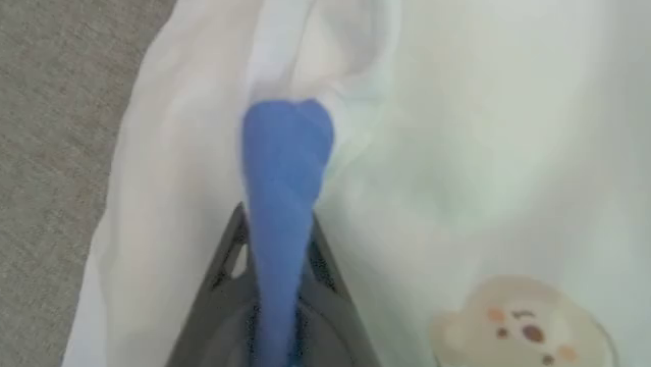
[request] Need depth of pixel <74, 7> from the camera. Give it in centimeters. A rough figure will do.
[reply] approximately 11 centimeters
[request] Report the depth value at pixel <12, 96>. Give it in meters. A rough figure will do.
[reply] approximately 0.12 meters
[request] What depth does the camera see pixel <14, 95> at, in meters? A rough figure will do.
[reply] approximately 0.12 meters
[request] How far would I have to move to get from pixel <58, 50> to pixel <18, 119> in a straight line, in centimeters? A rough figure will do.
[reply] approximately 2 centimeters
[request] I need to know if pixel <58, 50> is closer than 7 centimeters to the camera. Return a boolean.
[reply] false
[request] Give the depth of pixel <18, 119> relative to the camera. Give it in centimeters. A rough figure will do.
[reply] approximately 12 centimeters
